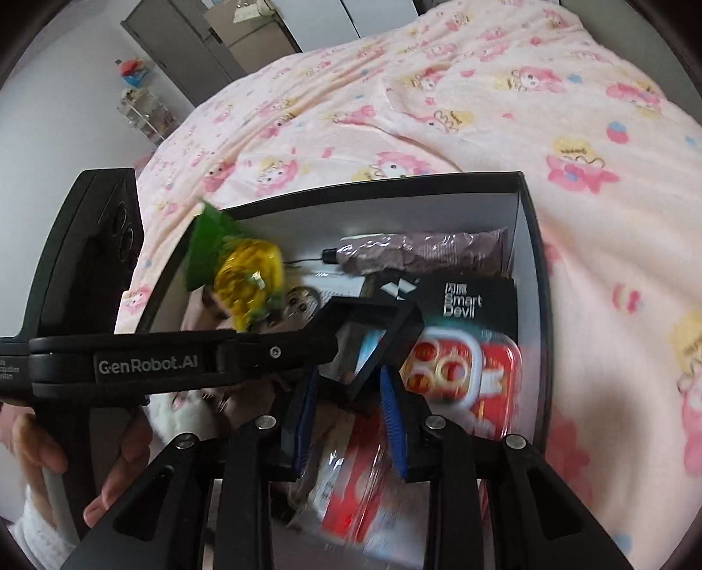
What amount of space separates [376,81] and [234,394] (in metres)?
0.579

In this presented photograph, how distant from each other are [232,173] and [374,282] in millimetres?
425

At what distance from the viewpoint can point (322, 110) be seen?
45.1 centimetres

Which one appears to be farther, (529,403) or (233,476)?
(529,403)

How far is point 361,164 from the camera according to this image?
0.313m

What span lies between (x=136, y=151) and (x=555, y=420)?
2935mm

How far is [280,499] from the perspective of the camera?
5.60 inches

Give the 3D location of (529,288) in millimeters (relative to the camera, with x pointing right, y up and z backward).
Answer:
(98, -1, -128)

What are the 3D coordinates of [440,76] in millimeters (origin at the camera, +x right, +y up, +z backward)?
(160, 378, -365)

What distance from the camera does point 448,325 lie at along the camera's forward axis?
167 mm

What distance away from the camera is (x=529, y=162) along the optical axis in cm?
19.8

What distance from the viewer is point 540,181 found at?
0.179 meters

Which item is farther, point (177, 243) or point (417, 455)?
point (177, 243)

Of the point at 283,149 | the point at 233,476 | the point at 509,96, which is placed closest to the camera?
the point at 233,476

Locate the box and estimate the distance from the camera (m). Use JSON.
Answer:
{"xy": [539, 285], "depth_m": 0.103}

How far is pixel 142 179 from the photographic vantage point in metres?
0.870

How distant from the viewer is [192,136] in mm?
780

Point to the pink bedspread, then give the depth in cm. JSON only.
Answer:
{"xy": [484, 108], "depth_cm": 27.0}

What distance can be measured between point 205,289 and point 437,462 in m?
0.250
